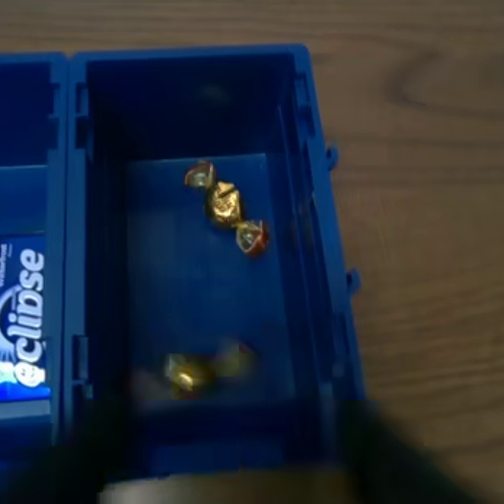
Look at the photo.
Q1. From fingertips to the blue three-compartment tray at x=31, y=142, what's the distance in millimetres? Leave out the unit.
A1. 190

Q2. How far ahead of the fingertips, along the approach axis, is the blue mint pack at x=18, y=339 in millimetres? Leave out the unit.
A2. 84

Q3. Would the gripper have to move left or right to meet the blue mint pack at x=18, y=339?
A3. left

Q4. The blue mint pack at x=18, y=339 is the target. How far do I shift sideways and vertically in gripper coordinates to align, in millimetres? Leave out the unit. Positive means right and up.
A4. (-95, -56)

